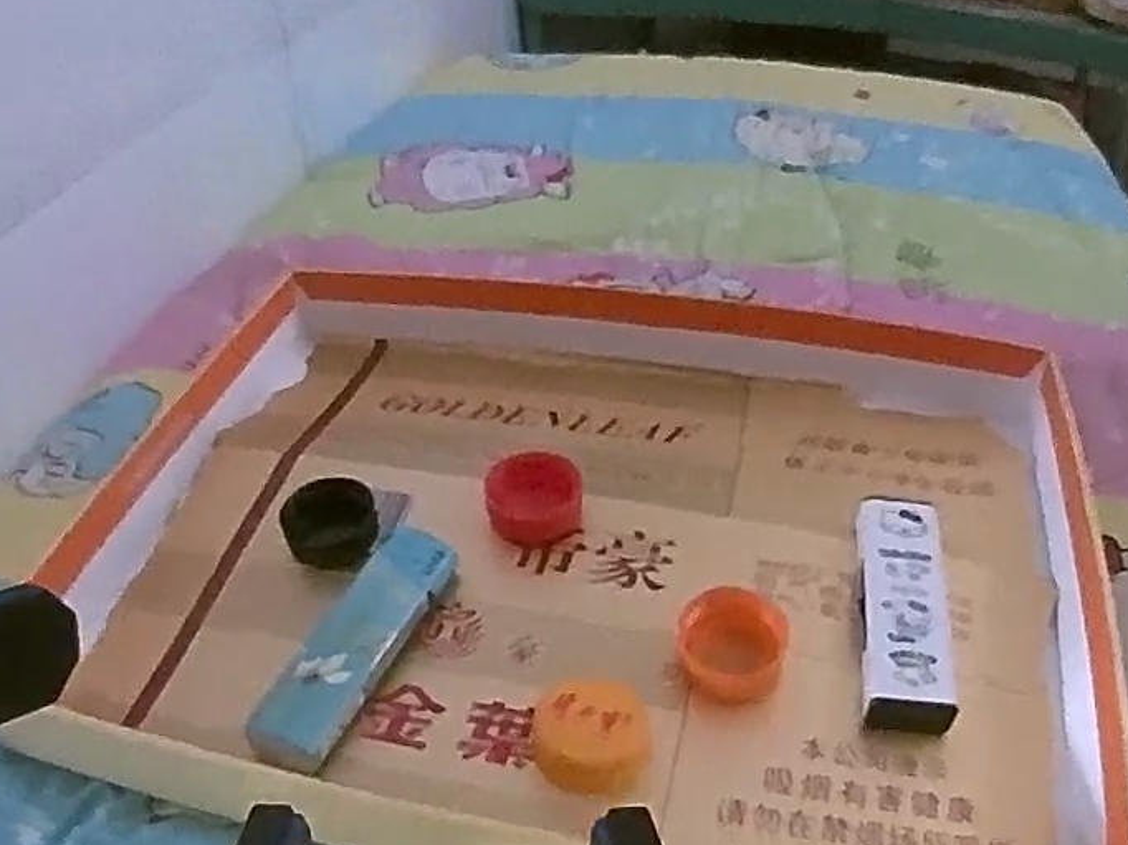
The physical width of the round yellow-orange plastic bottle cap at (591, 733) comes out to 2.9 cm.
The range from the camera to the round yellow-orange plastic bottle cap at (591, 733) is 24.7 cm.
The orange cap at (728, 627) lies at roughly 27.2 cm from the camera.
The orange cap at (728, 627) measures 3.0 cm across.
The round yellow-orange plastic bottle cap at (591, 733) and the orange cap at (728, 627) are 5.4 cm apart.
